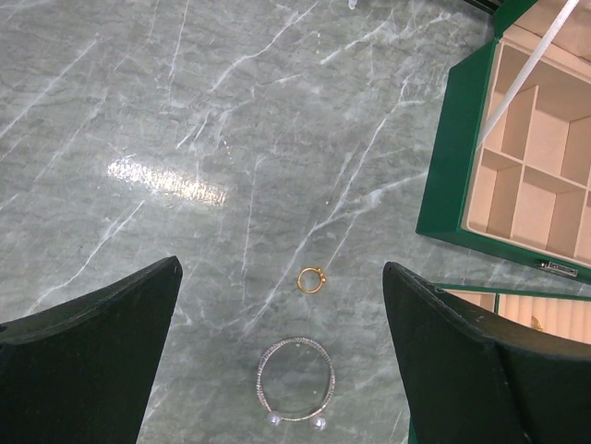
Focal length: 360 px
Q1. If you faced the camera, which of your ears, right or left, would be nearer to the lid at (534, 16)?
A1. left

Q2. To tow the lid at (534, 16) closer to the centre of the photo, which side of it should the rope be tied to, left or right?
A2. left

